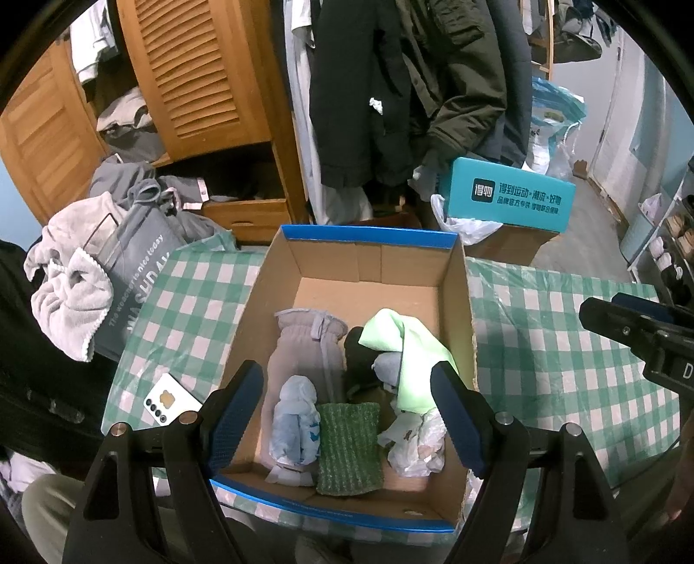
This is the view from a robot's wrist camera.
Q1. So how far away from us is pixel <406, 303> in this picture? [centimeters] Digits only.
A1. 36.9

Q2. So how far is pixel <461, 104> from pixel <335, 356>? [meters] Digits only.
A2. 0.522

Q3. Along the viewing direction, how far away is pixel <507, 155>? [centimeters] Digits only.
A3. 45.8

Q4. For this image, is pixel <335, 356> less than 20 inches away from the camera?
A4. Yes

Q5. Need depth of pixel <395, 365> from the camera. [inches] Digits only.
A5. 10.0

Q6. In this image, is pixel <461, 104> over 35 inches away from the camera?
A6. No

